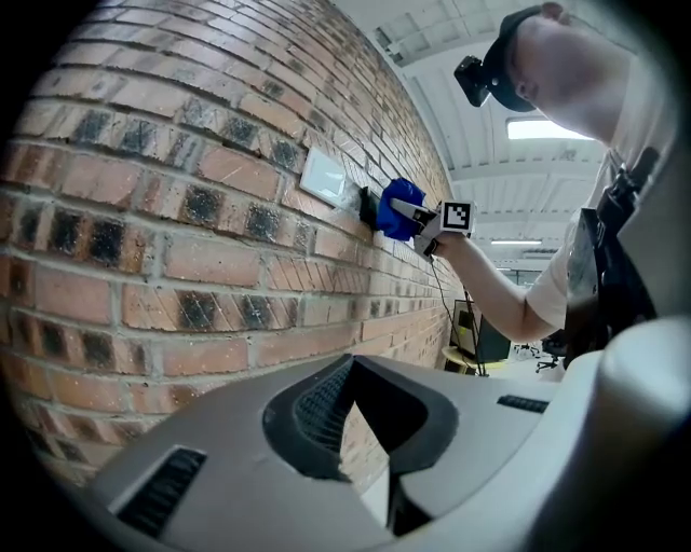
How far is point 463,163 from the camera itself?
1560 mm

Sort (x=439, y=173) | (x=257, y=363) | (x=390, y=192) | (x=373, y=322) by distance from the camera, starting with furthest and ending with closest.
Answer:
(x=439, y=173), (x=373, y=322), (x=390, y=192), (x=257, y=363)

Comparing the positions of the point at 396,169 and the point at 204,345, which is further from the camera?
the point at 396,169

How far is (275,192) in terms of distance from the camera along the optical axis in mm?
214

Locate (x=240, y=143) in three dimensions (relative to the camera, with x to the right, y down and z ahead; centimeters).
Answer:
(-14.7, -18.1, 16.3)

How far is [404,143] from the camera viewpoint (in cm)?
56.1

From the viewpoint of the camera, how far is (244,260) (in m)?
0.19

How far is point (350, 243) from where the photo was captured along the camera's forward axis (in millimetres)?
342

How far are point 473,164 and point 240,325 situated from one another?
8.687 ft

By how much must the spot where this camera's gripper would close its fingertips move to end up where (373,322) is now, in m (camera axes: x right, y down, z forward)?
(0.062, 0.075, 0.318)

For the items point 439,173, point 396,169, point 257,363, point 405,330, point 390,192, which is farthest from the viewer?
point 439,173

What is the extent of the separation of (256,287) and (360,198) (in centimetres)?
29.2

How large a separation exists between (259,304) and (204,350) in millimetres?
95

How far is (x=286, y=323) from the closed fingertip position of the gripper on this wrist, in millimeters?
168

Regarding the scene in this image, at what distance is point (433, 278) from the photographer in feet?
2.99

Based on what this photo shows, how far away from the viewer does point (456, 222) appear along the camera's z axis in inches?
11.24

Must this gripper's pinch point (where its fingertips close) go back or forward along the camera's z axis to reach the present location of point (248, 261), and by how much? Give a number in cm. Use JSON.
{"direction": "forward", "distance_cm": 8.6}

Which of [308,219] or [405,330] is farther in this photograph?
[405,330]

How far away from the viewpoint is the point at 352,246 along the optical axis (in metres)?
0.35

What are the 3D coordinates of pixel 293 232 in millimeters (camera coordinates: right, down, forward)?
(-84, -67, 242)

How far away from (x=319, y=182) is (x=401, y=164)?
452mm

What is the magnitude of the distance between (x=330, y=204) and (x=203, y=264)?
230mm

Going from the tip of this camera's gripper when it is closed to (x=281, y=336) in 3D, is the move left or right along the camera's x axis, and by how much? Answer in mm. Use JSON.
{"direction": "left", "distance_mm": 110}

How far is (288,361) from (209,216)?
24.3 cm

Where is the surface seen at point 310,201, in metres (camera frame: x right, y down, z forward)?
(-0.062, -0.127, 0.260)

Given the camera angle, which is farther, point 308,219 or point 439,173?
point 439,173

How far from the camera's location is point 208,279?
0.16 meters
